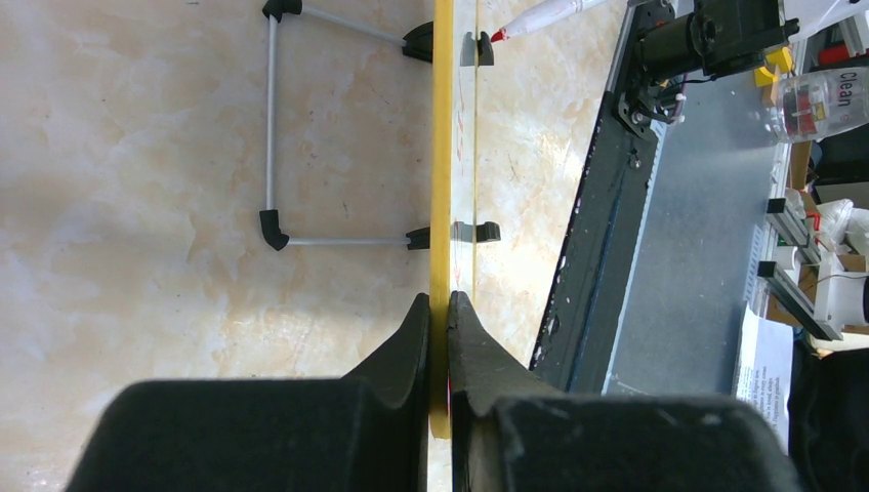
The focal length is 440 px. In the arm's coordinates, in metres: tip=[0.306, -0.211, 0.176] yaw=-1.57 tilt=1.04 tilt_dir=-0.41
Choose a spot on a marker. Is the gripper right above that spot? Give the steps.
Marker: pixel (516, 28)
Where the gripper would land: (295, 284)
Offset right in the picture ≈ 0.029 m
Offset up in the picture ≈ 0.101 m
Picture right, in the arm's axes = (cos(yaw), sin(yaw)) = (cos(-1.57), sin(-1.57)) = (0.001, -1.000)
Picture up, in the arm's axes = (-sin(yaw), cos(yaw)) = (1.000, 0.001)
Move = offset right × picture right + offset up × picture up = 0.029 × (0.001, -1.000) + 0.101 × (1.000, 0.001) = (0.101, -0.029) m
New position = tip + move = (0.306, -0.211) + (0.101, -0.029) = (0.407, -0.240) m
Length of the move = √(0.101² + (-0.029)²) = 0.105 m
Lined up (within 0.02 m)? 0.105 ≥ 0.02, so no
